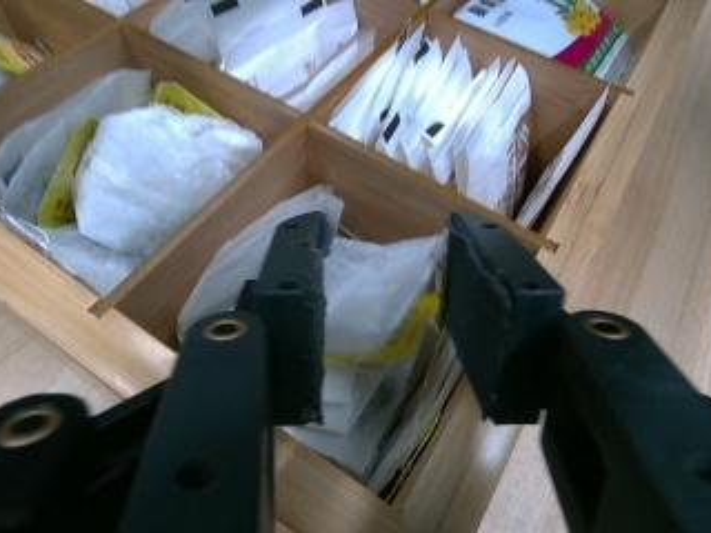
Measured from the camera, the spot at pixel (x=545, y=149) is 167 millimeters away.
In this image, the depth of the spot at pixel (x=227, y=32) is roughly 150 millimeters.
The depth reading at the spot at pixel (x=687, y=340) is 187 millimeters.
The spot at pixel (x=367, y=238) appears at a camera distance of 147 millimeters.
